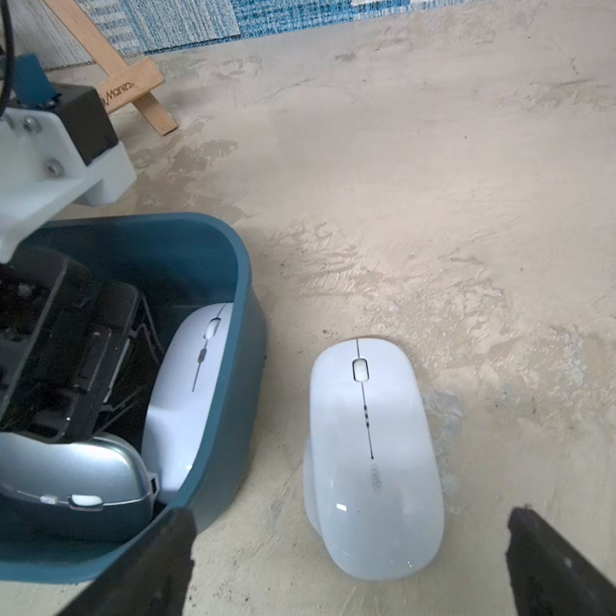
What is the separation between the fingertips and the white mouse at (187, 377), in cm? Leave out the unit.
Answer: 14.2
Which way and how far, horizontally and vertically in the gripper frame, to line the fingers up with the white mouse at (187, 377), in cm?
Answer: left 9.1 / down 2.7
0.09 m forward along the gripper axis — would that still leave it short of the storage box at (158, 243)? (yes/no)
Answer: yes
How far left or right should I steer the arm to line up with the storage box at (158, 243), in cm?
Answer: left 11.7
